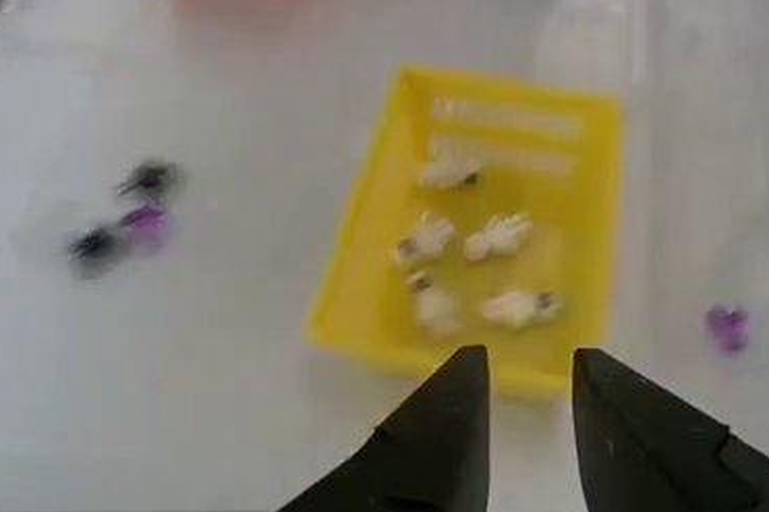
(1) With pixel columns counted from the left edge, is the centre column minus the black spider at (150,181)'s column negative or positive?
Solution: Positive
(2) Pushing the black spider in a straight line until it touches the small white trinket at (500,239): which way does the black spider travel in the camera's view, left or right?
Solution: Right
(3) Moving sideways at a steady speed, the yellow basket at (523,127) would exit the picture slowest by heading which way, right or left?
Solution: Left
(4) If you reflected this image in a mirror held along its side edge, would the reflection show the small white trinket at (500,239) to the left or right of the small purple trinket at (726,318)?
Solution: Right
(5) Suppose you trimmed away the right half of the picture. Would most of the yellow basket at (523,127) remain?
Solution: No
